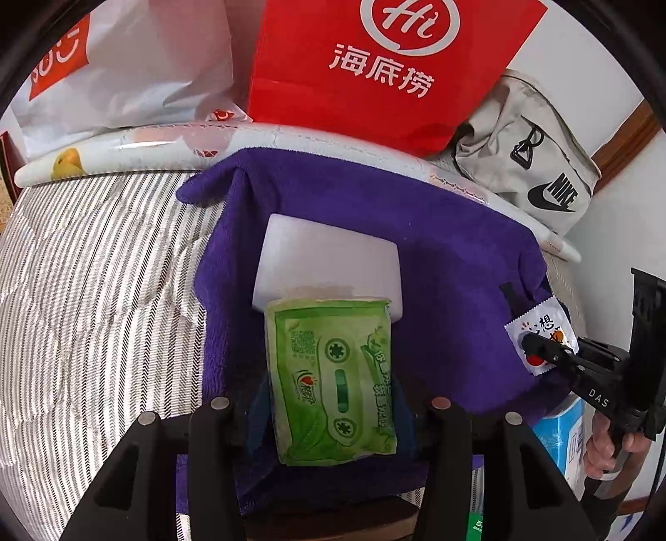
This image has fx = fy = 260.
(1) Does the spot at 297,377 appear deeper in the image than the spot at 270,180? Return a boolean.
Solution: False
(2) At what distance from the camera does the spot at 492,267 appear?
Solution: Approx. 9.0 inches
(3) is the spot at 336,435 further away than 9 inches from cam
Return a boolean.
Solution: False
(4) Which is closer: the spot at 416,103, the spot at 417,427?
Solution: The spot at 417,427
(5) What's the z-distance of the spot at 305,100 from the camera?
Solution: Approx. 7.5 inches
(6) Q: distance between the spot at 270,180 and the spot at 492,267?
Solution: Approx. 9.0 inches
